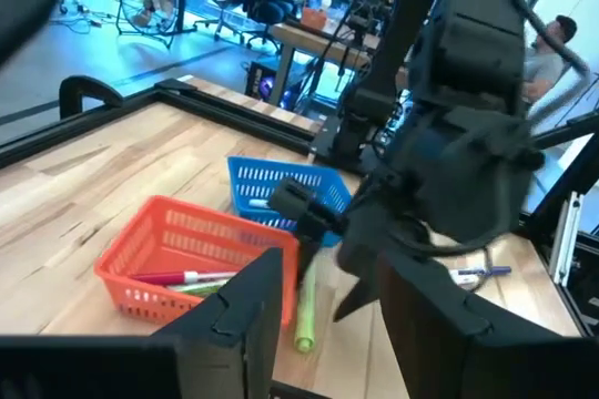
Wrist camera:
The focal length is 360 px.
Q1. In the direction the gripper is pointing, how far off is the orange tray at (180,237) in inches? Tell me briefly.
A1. About 9.4 inches.

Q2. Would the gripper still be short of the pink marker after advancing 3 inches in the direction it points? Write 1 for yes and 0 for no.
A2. 1

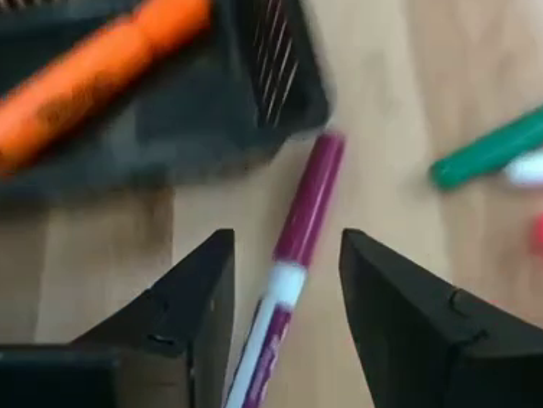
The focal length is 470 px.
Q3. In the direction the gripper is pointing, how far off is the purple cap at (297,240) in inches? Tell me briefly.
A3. About 1.1 inches.

